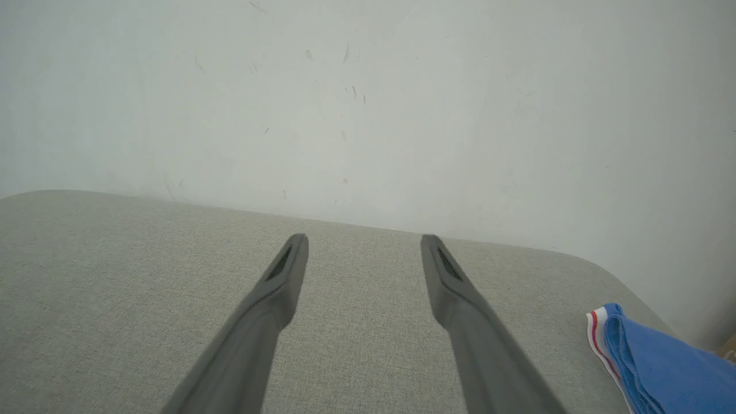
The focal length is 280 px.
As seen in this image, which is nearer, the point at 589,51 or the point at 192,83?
the point at 589,51

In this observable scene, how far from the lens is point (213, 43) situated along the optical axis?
1.566 feet

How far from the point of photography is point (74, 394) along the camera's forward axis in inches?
7.42

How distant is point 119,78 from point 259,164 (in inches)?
12.10

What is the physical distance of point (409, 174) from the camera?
1.783ft

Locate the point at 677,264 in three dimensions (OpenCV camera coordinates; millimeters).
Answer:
(652, 122, 560)

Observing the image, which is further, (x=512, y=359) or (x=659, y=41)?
(x=659, y=41)

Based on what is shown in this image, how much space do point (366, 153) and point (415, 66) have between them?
0.17 meters

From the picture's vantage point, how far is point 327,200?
0.59 m

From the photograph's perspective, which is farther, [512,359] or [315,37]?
[315,37]

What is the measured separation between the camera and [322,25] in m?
0.45

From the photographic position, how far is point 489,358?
6.4 cm

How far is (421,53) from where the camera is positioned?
447 millimetres

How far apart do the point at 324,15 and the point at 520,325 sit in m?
0.50

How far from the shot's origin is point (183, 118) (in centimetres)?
55.0

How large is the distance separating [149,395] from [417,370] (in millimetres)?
200

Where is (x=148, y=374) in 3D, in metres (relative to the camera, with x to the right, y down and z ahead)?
(-0.164, 0.127, 0.208)

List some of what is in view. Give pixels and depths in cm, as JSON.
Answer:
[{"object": "garment", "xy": [660, 361], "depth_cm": 21.7}]
